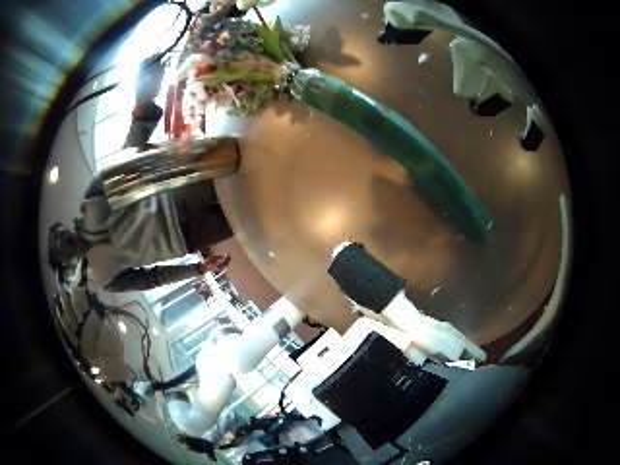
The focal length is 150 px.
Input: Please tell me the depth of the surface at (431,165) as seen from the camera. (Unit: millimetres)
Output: 81 mm
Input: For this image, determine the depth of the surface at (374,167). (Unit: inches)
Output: 5.3 in
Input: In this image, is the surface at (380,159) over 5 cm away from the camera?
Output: yes
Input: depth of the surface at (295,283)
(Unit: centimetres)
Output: 31.7 cm
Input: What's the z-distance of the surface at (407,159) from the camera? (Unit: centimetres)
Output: 9.4 cm
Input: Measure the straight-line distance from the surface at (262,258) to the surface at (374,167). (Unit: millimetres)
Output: 333 mm
